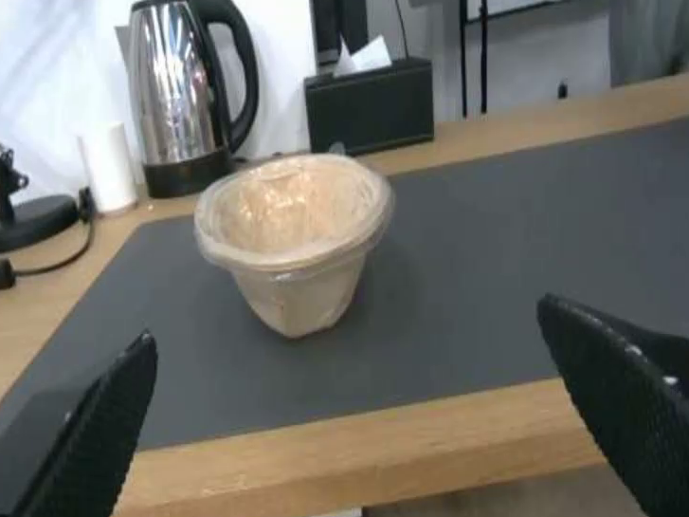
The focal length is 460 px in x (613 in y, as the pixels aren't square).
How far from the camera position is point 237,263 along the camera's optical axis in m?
0.278

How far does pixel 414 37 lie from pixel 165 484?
2.845m

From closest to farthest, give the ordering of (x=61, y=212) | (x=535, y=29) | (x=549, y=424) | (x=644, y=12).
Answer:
(x=549, y=424) < (x=61, y=212) < (x=644, y=12) < (x=535, y=29)

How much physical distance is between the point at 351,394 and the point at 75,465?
7.98 inches

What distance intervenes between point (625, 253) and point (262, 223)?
0.292m

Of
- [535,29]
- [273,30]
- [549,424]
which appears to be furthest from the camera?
[535,29]

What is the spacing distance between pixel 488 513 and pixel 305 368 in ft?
3.530

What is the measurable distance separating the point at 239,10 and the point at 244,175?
38.9 cm

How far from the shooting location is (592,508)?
3.885 ft

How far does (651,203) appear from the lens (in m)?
0.434

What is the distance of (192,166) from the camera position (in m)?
0.698

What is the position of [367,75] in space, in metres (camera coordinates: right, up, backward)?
(0.034, 0.212, -0.727)

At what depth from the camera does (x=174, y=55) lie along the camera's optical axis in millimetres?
661

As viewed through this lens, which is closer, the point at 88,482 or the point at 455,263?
the point at 88,482

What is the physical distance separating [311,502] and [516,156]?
0.504 m

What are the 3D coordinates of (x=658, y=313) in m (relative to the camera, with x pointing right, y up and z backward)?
(0.194, -0.026, -0.298)

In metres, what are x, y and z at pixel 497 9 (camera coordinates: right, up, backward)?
(0.834, 1.024, -2.640)

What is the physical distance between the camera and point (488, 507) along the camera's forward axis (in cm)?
120.9

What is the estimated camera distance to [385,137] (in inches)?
29.40

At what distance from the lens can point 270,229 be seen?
1.348 feet

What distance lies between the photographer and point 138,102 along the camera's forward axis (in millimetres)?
679

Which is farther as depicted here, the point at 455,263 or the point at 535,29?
the point at 535,29

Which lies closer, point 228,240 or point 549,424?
point 549,424
